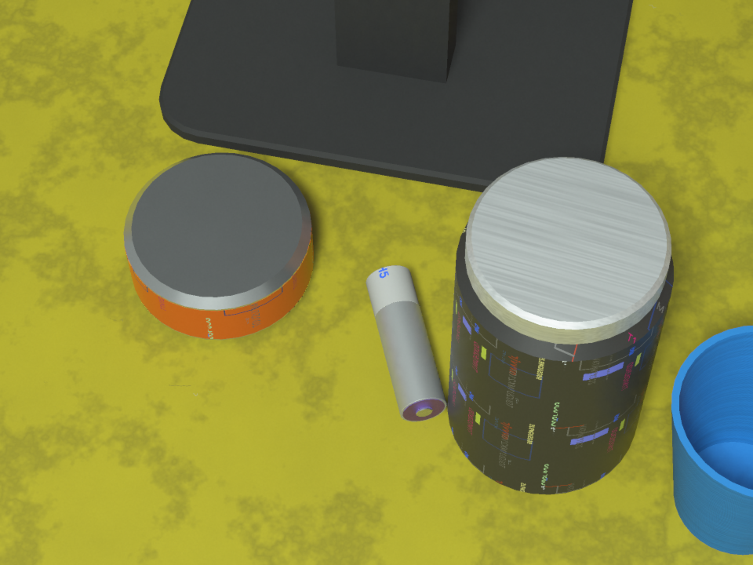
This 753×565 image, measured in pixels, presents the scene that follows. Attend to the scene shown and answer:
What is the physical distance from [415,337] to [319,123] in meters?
0.134

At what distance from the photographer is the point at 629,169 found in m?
0.857

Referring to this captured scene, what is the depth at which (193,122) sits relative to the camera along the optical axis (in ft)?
2.827

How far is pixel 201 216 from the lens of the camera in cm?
80.3

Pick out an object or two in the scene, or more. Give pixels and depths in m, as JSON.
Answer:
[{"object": "battery", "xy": [405, 344], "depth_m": 0.784}, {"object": "jar", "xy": [556, 322], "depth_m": 0.647}]

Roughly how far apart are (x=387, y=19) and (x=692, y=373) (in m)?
0.237

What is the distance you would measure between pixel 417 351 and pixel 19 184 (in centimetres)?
21.8

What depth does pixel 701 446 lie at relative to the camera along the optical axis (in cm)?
77.1

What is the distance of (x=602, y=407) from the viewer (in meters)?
0.700

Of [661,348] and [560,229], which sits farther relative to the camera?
[661,348]

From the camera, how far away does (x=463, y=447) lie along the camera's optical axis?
0.768 meters

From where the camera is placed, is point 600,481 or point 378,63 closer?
point 600,481

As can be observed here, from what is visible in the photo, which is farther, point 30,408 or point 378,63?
point 378,63

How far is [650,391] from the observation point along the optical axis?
31.26 inches

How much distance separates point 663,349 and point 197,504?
0.725ft

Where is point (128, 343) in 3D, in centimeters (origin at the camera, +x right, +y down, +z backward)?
(-11.3, 2.8, -80.9)

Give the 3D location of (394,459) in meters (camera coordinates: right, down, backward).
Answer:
(0.008, 0.077, -0.778)

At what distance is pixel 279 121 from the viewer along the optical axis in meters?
0.861
